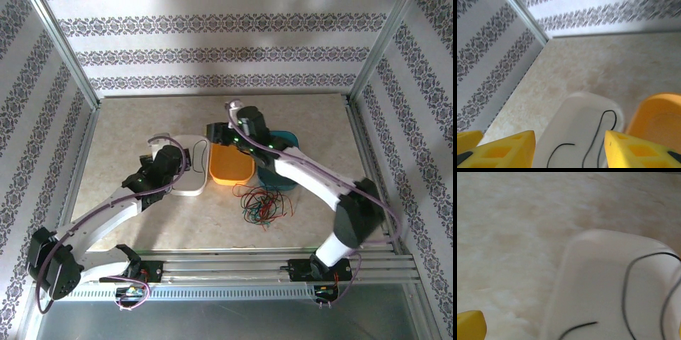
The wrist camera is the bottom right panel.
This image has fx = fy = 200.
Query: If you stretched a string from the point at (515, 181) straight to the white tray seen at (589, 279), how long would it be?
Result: 29.6 cm
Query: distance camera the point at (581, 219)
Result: 38.8 cm
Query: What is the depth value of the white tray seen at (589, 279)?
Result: 31.3 cm
